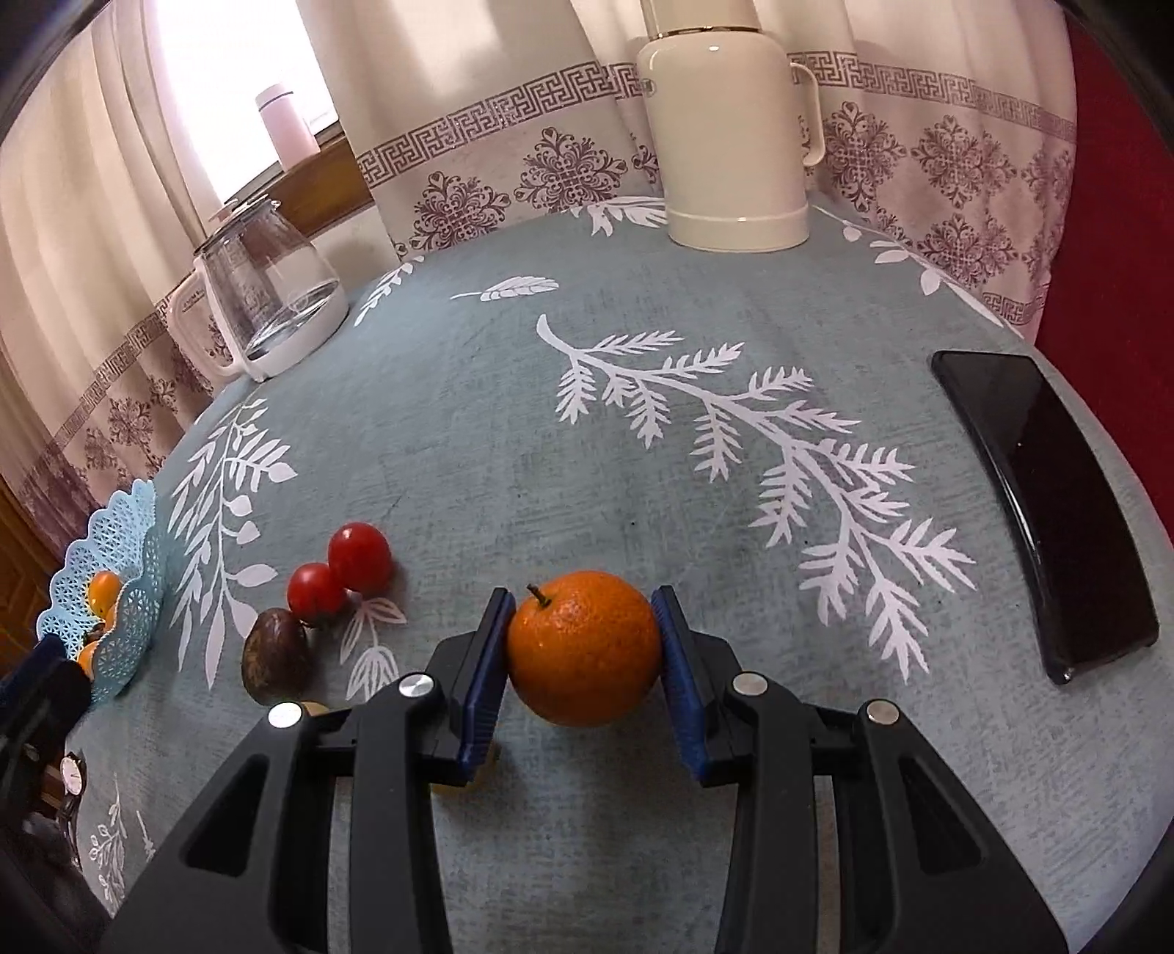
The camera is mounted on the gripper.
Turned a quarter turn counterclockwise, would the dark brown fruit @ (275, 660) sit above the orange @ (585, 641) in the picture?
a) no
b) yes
a
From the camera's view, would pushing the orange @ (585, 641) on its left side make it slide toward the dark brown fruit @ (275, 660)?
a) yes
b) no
b
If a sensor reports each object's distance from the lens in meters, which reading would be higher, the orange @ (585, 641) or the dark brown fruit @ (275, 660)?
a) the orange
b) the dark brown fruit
b
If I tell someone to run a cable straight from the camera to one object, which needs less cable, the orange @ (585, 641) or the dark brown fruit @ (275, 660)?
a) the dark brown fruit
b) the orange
b
